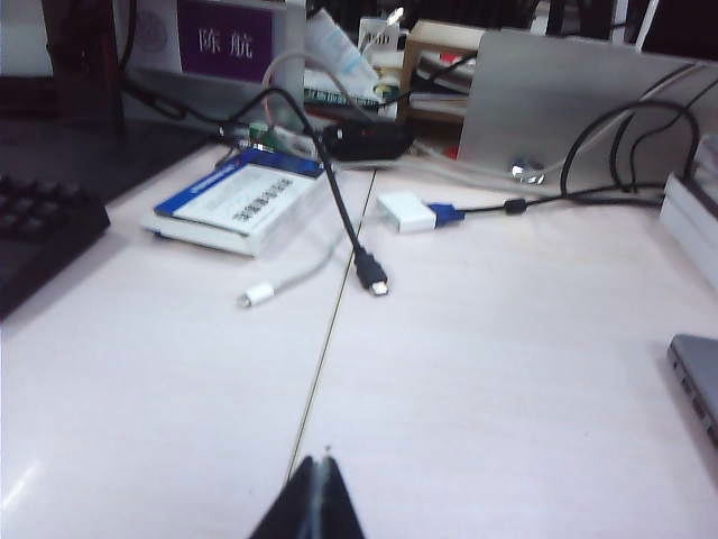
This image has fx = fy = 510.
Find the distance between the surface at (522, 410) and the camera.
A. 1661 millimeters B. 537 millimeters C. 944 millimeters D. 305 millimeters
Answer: D. 305 millimeters
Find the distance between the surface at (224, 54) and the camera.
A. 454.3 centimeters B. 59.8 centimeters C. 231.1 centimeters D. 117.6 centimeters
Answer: B. 59.8 centimeters
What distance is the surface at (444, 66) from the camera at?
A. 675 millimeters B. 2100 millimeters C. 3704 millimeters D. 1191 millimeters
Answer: A. 675 millimeters
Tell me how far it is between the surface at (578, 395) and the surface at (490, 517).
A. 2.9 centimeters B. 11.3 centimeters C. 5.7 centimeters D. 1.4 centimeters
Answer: B. 11.3 centimeters
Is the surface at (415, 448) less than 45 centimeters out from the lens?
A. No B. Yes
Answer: B. Yes
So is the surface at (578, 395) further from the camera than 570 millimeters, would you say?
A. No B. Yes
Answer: A. No
